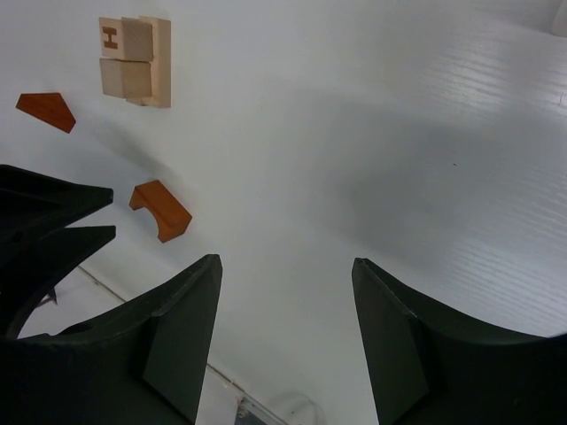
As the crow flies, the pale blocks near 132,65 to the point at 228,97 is 87 millimetres.
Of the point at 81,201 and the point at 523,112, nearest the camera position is the point at 523,112.
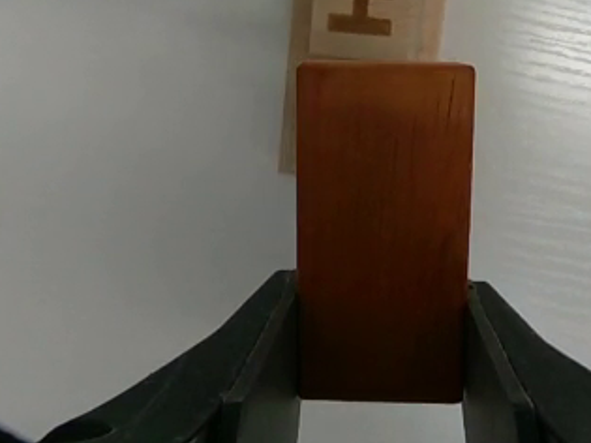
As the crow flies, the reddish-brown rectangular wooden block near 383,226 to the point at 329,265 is 12 millimetres.
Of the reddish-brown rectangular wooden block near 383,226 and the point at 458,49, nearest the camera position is the reddish-brown rectangular wooden block near 383,226.
